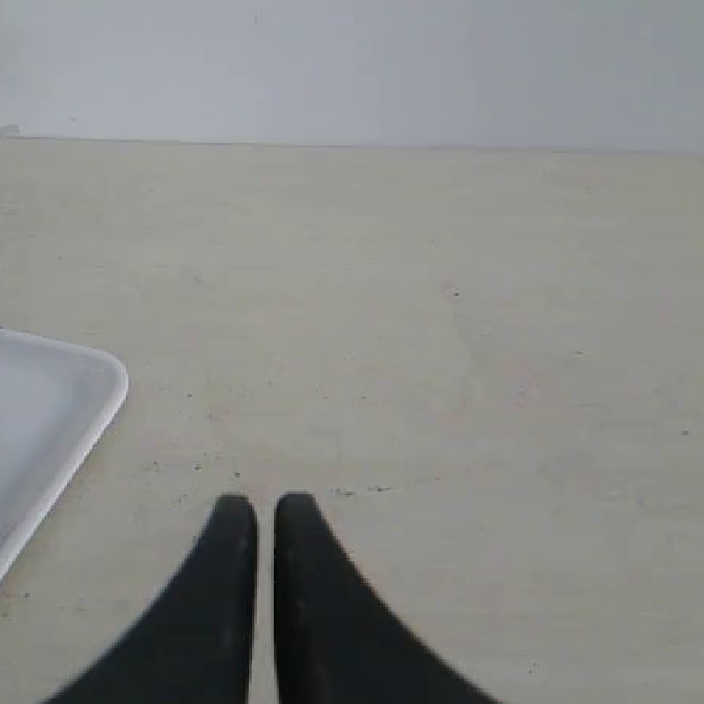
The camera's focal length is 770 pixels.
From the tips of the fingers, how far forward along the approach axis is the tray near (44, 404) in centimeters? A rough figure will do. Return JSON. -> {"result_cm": 26}
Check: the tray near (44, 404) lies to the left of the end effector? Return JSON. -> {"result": true}
